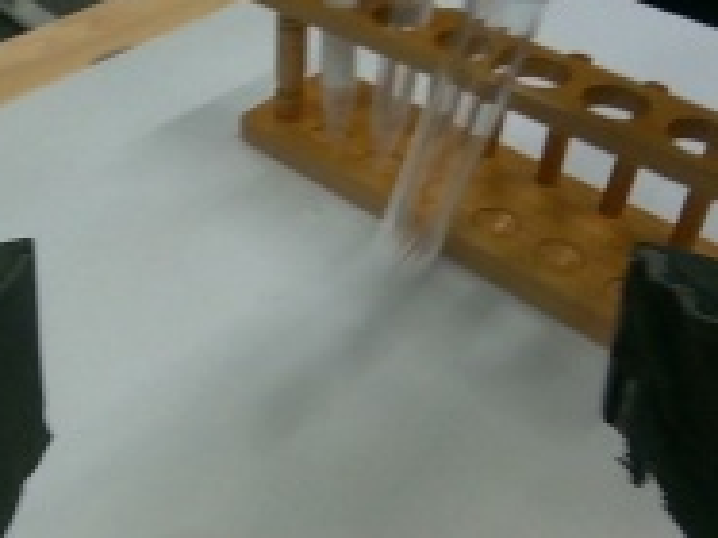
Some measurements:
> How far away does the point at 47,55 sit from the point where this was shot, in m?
About 0.504 m
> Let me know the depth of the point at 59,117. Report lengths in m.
About 0.420 m
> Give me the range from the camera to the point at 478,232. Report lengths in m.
About 0.349 m
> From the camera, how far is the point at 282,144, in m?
About 0.394 m
